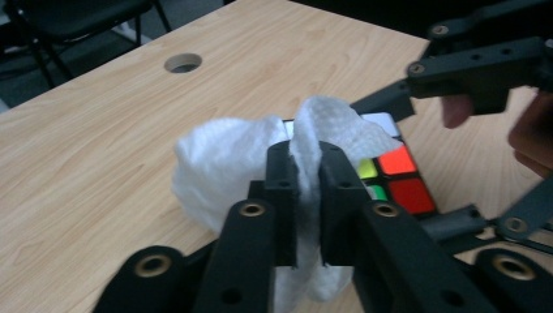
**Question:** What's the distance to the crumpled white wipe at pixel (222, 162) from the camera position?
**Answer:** About 0.120 metres

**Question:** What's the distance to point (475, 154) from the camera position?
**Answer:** About 0.264 metres

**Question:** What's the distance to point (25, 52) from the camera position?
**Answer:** About 1.543 metres

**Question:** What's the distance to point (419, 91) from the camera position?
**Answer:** About 0.138 metres

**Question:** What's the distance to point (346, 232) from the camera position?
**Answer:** About 0.075 metres

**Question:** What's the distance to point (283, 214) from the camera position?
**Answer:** About 0.074 metres

